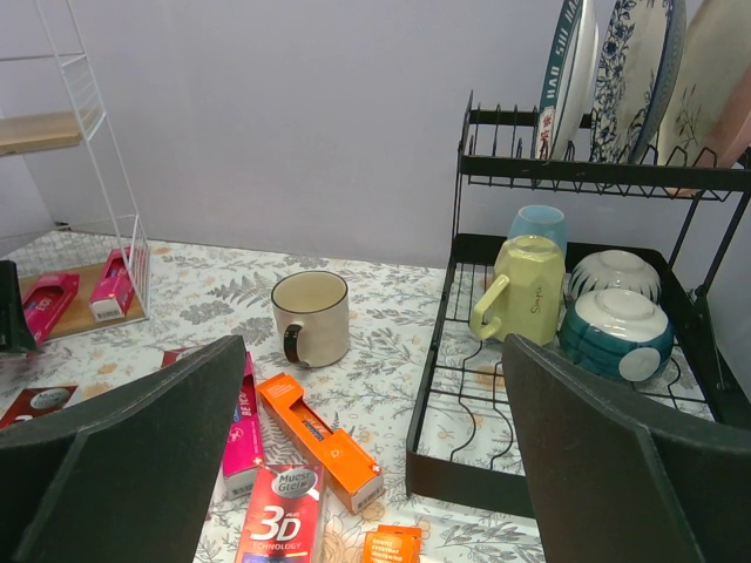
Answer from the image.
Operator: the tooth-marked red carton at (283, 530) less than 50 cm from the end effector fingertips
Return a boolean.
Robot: true
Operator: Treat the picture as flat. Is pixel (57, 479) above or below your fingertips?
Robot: Pixel (57, 479) appears below the fingertips in the picture.
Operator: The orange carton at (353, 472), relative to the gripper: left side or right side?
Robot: Left.
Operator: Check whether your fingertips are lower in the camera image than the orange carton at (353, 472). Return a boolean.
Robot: False.
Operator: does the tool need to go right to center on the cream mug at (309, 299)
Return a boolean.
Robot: false
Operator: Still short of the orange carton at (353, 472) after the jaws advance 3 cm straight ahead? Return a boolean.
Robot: true
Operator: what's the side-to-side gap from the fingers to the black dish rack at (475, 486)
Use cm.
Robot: My estimate is 7.9 cm to the right.
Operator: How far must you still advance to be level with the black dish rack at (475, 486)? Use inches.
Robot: Around 1.2 in forward.
